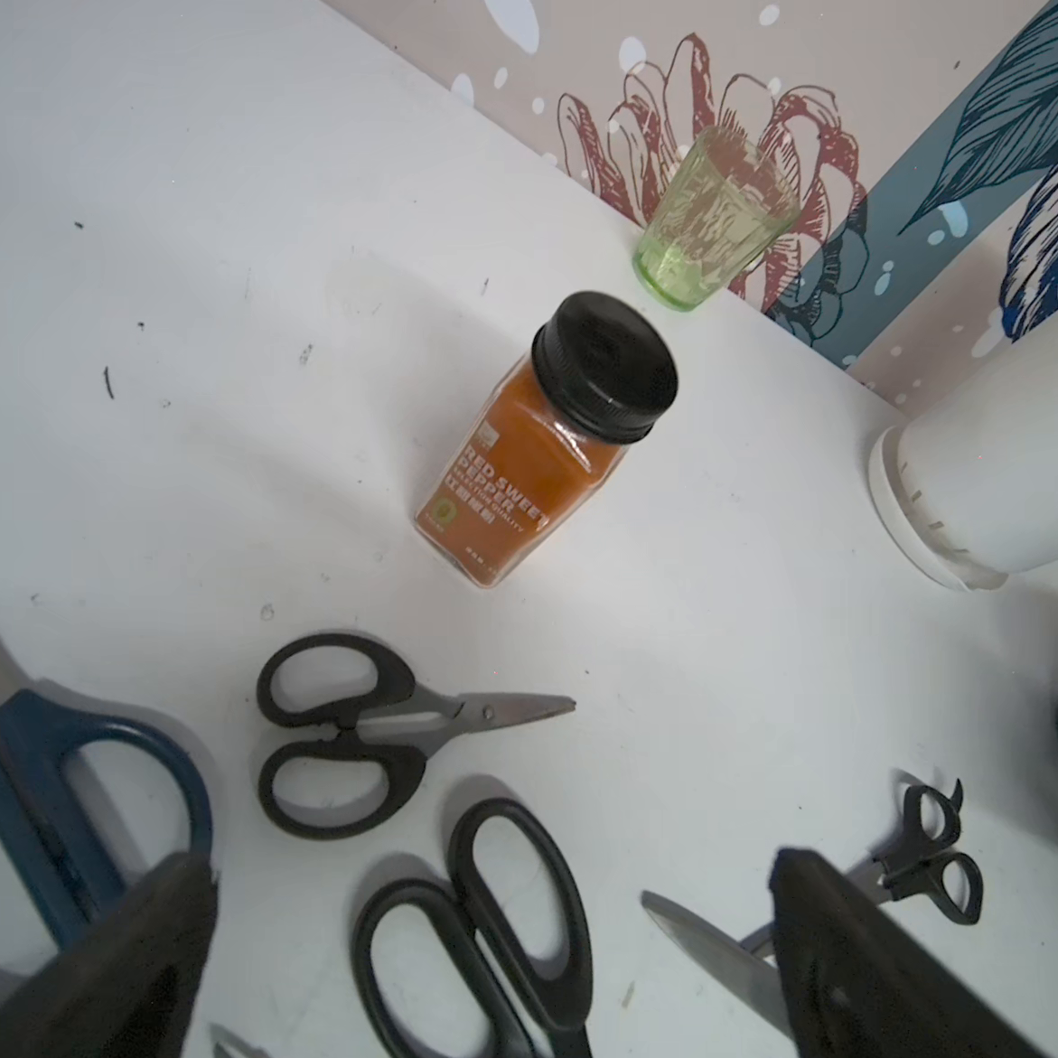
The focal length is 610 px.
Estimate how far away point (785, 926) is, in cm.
9.1
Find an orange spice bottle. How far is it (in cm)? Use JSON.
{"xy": [580, 400], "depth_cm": 16.9}
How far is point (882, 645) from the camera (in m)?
0.344
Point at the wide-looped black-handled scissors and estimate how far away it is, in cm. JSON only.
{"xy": [460, 909], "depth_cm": 18.6}
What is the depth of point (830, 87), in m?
0.400
